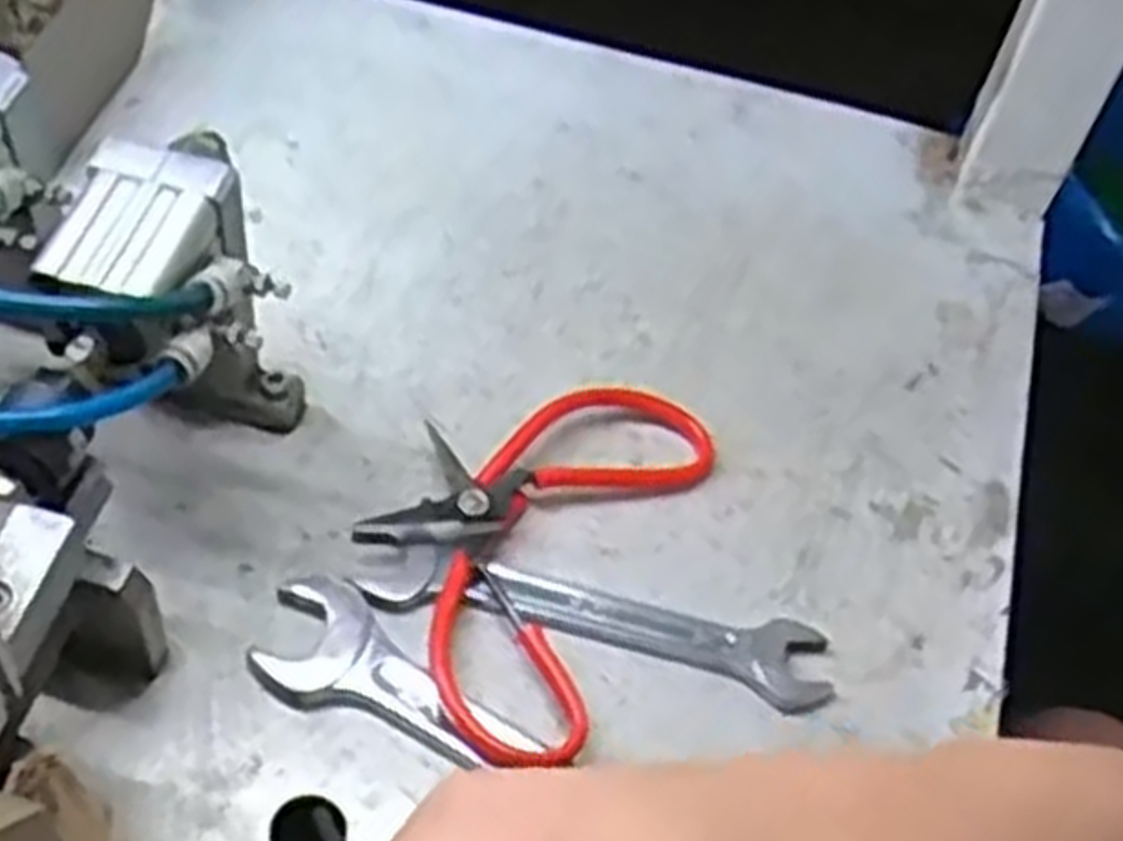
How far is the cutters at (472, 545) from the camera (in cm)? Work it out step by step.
Opposite edges: (426, 650), (714, 466)
Physical size across the view ≈ 11.5 cm
Size in pixels = √((714 - 426)² + (650 - 466)²) = 342 px
Focal length ≈ 1420 px
Depth = focal length · physical size / size in pixels = 1420 · 11.5 / 342 = 47.7 cm
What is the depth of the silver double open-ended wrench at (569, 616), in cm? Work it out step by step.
Opposite edges: (359, 573), (835, 695)
Physical size across the view ≈ 16.0 cm
Size in pixels = √((835 - 359)² + (695 - 573)²) = 491 px
Depth = focal length · physical size / size in pixels = 1420 · 16.0 / 491 = 46.3 cm
